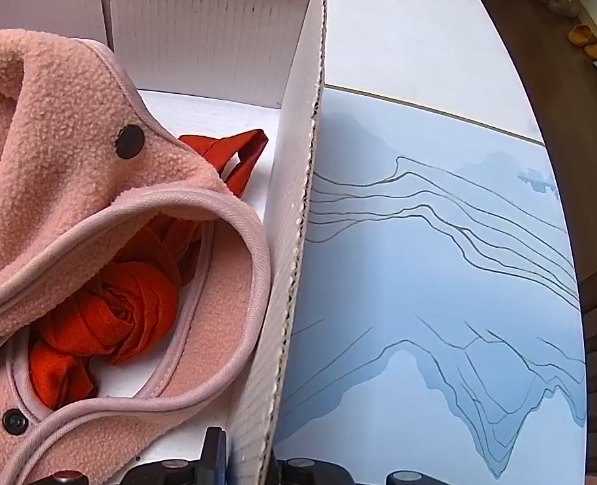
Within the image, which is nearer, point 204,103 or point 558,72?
point 204,103

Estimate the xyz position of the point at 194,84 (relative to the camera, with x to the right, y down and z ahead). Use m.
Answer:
(-0.056, -0.091, 0.260)

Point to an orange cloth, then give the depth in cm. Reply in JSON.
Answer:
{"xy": [110, 319], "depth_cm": 15.8}

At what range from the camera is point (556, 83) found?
69.38 inches

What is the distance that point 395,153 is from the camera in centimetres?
26.7

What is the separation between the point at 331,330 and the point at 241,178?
8.1cm

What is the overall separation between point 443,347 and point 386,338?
30mm

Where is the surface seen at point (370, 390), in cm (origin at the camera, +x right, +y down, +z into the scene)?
(3.3, 6.4, 20.4)

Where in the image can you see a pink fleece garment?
(25, 215)

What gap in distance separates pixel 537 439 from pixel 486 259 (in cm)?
9.7

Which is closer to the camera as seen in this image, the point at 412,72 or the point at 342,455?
the point at 342,455

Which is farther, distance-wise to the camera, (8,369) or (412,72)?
(412,72)

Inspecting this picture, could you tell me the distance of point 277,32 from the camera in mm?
229

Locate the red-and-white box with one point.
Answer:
(292,254)

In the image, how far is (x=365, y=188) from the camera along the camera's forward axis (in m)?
0.250

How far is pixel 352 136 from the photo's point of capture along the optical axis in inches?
10.48

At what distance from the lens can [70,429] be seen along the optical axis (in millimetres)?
143

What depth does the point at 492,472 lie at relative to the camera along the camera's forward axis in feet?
0.645

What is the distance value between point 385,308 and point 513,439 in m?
0.091

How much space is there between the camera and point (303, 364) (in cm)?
20.3
